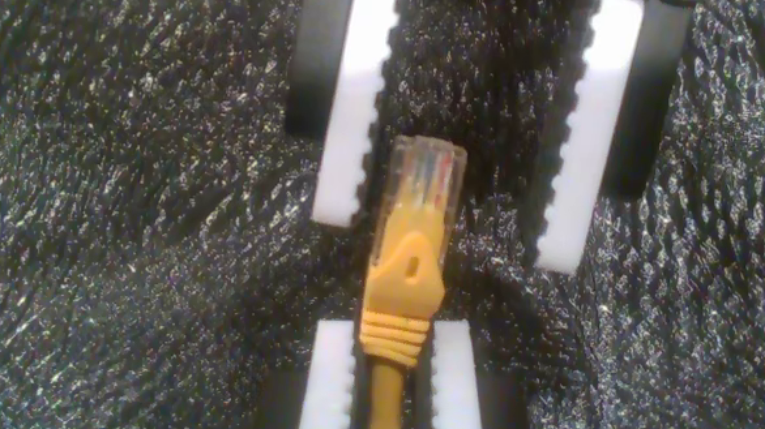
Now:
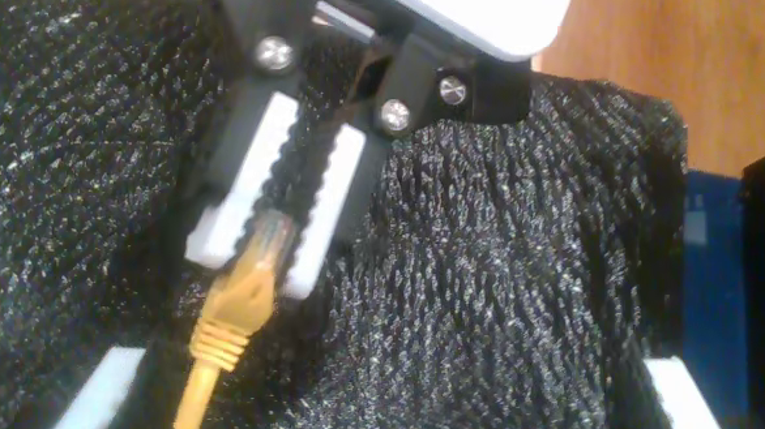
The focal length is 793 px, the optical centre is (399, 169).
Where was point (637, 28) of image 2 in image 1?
out of view
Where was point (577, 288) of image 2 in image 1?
out of view
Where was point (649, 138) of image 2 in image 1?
out of view
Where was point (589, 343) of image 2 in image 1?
out of view
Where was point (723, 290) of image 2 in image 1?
out of view
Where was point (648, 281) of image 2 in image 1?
out of view
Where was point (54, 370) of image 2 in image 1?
[201, 337]
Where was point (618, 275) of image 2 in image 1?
out of view
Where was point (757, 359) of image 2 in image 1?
out of view
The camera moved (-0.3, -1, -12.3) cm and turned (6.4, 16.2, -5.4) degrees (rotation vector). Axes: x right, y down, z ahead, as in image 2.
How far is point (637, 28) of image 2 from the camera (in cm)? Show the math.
Match in image 1: out of view, so can't triangulate
Estimated depth ≈ 162.1 cm
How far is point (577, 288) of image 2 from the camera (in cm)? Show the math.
Match in image 1: out of view, so can't triangulate
Estimated depth ≈ 50.1 cm
